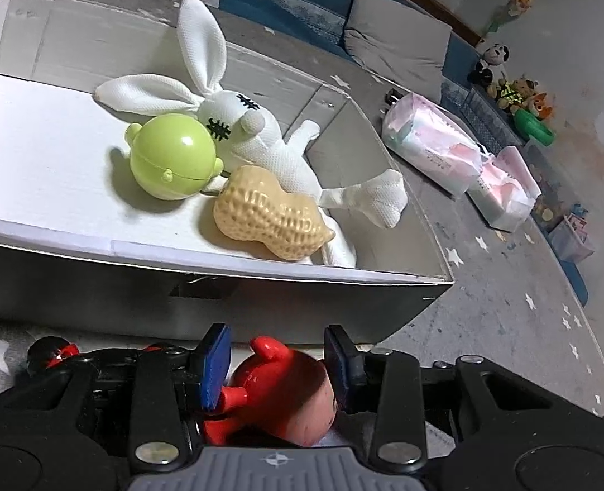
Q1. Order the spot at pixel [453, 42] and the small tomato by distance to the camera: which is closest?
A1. No small tomato in view, so I can't say.

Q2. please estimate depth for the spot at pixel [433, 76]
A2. It's 1.969 m away.

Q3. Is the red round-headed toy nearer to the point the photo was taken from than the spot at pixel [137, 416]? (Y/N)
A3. N.

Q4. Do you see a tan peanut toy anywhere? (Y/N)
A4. Y.

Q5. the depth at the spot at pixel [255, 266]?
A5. Its depth is about 0.153 m.

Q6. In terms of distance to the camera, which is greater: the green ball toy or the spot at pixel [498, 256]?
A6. It would be the spot at pixel [498, 256].

